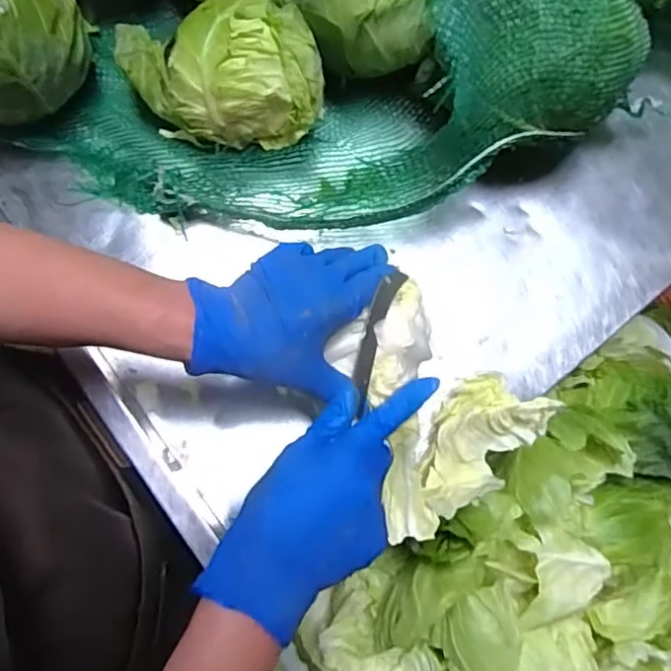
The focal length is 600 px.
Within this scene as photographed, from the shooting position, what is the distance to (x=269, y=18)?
1.533 feet

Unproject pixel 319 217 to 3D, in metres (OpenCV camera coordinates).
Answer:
(-0.015, -0.109, 0.538)

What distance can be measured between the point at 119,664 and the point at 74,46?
49.1cm

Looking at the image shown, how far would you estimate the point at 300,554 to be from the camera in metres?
0.360

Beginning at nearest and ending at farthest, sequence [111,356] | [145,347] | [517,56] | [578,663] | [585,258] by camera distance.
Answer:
[145,347] < [517,56] < [111,356] < [585,258] < [578,663]

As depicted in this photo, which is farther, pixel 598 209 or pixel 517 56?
pixel 598 209

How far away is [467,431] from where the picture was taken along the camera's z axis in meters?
0.541

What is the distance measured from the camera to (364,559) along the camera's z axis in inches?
14.92

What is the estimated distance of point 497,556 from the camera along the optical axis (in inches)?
25.05

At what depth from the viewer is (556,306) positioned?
0.582 metres

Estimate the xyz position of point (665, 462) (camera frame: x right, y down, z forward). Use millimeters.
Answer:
(374, 140, 706)

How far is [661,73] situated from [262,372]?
557 mm

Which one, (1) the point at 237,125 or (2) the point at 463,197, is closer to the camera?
(1) the point at 237,125

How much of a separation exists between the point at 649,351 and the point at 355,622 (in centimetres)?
47.2

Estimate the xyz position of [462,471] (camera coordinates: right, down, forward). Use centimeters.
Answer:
(11.0, 11.5, 53.6)

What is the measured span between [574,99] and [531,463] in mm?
352

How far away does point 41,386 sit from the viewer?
44.5 cm

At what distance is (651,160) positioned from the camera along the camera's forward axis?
61.6 centimetres

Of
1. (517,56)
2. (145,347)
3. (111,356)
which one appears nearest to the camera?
(145,347)

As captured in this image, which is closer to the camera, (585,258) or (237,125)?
(237,125)

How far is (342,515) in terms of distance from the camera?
36.9cm

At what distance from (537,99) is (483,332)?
21.0 centimetres

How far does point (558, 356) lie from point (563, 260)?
0.100 m
